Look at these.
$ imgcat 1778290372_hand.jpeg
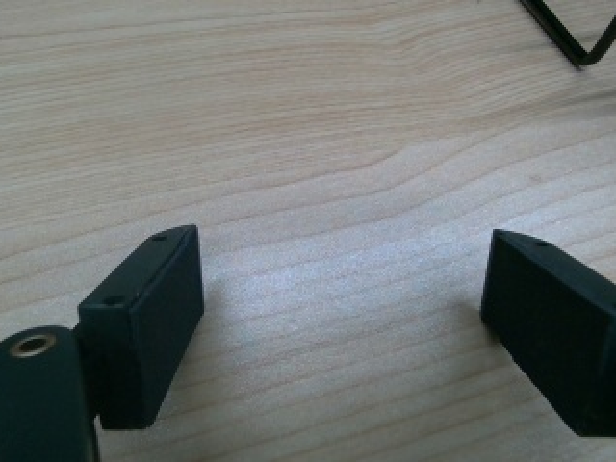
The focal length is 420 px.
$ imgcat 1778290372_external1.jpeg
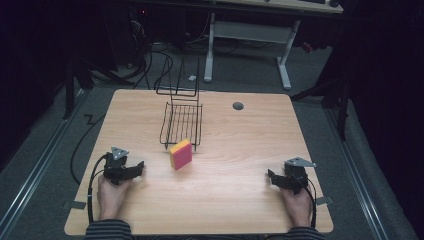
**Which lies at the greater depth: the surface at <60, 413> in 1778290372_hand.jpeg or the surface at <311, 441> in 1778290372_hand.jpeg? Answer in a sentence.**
The surface at <311, 441> in 1778290372_hand.jpeg is the farther one.

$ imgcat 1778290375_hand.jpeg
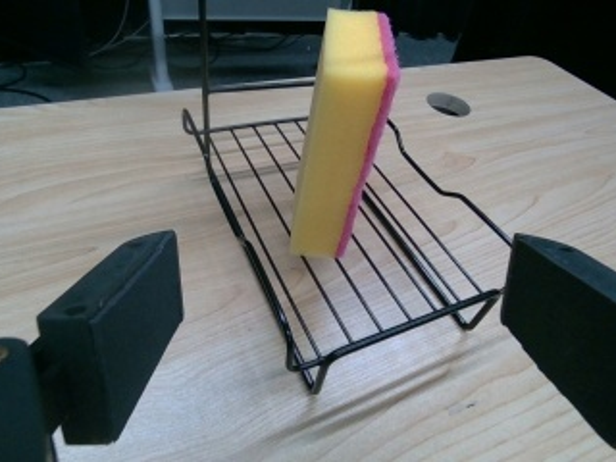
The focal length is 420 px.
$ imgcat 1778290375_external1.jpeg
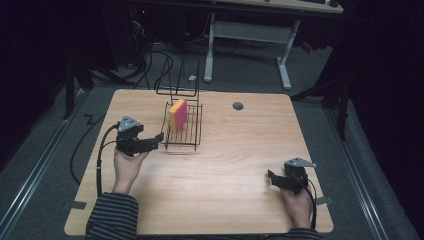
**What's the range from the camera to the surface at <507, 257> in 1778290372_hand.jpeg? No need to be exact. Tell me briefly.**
Looks like 3 inches.

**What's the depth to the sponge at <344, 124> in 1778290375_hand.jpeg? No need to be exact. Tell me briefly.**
About 7 inches.

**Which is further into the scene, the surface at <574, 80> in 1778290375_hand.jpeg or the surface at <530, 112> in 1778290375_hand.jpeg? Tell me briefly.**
the surface at <574, 80> in 1778290375_hand.jpeg

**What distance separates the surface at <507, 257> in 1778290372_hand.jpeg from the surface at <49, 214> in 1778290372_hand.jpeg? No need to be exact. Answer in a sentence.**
It comes to 5 inches.

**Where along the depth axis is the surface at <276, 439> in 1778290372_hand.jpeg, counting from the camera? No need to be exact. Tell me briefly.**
Around 4 inches.

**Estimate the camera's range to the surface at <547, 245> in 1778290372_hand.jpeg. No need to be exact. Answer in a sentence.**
It's about 3 inches away.

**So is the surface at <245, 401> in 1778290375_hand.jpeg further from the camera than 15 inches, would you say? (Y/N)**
N

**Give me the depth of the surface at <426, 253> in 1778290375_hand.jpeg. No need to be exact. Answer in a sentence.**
The depth is 12 inches.

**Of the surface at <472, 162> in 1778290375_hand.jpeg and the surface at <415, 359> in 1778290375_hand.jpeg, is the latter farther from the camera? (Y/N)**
N

